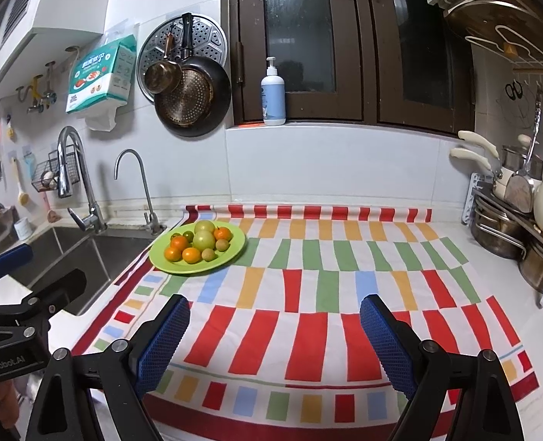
Is it more than 20 centimeters from the camera to the green plate near (233, 251)? (yes/no)
yes
Please determine how far apart the green plate near (233, 251) and point (439, 157) are. (Unit: centimetres) Use a full sentence.
The distance from the green plate near (233, 251) to point (439, 157) is 61 centimeters.
Please tell me the depth of point (439, 157) as seen from the camera. (Unit: centimetres) Use a full sentence.
The z-distance from the camera to point (439, 157) is 53 centimeters.
For this image, determine the depth of point (356, 287). (Unit: centimetres) Use a full sentence.
The image puts point (356, 287) at a depth of 38 centimeters.
Is the camera more than 20 centimeters away from point (222, 324)? (yes/no)
yes
What's the z-distance of point (383, 101) from the camera, in centimetres? Use a full sentence.
The camera sees point (383, 101) at a depth of 55 centimeters.
